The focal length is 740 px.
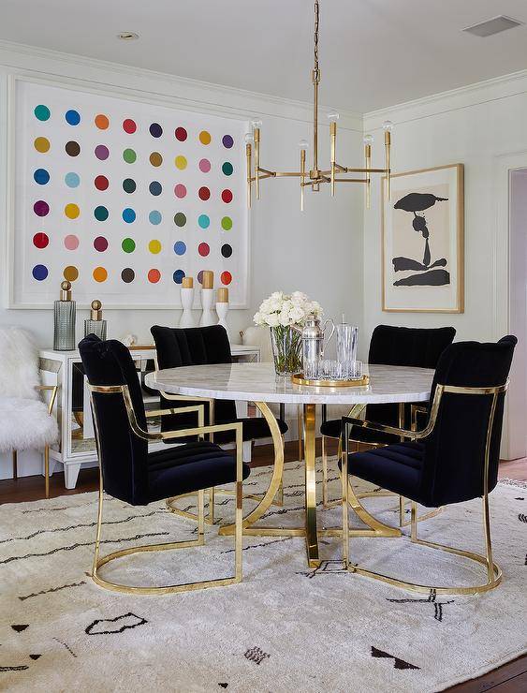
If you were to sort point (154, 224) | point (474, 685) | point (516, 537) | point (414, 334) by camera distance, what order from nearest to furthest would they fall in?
1. point (474, 685)
2. point (516, 537)
3. point (414, 334)
4. point (154, 224)

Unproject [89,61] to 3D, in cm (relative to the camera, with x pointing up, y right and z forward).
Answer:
(178, -109, 462)

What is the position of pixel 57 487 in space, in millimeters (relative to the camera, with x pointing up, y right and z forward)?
(-806, -1179, 4234)

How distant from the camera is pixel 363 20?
4.01 m

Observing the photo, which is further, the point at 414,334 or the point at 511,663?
the point at 414,334

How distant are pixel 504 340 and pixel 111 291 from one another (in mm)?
2778

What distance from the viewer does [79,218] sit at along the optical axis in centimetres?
465

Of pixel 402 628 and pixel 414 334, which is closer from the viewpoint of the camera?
pixel 402 628

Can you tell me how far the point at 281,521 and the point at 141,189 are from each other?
8.12 feet

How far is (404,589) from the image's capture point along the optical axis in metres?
2.73

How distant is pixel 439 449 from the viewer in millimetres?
2602

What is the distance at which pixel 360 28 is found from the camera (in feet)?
13.6

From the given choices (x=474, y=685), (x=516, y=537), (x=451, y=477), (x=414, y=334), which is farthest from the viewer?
(x=414, y=334)

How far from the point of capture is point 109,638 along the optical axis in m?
2.31

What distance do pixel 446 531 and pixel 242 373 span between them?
1.20m

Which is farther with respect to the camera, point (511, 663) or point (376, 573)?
point (376, 573)

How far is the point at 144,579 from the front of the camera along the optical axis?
9.21 ft

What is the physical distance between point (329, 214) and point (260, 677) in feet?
14.2

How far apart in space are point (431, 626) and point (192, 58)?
12.0 feet

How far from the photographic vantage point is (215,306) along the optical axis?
5184 millimetres

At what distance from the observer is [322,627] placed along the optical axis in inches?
94.6

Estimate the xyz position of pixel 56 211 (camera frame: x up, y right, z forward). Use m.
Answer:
(0.83, -1.27, 4.55)

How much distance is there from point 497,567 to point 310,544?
0.75 metres
